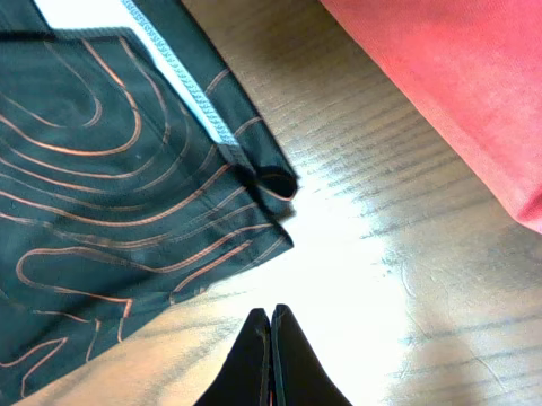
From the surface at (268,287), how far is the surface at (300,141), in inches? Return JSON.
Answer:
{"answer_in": 3.1}
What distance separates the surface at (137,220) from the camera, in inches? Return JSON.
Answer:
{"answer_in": 7.4}
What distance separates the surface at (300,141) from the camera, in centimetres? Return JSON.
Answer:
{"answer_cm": 16.3}
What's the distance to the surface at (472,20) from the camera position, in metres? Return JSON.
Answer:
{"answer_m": 0.131}
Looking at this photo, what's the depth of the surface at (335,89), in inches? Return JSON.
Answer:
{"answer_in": 6.0}
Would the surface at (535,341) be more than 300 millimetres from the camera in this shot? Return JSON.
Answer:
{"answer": false}
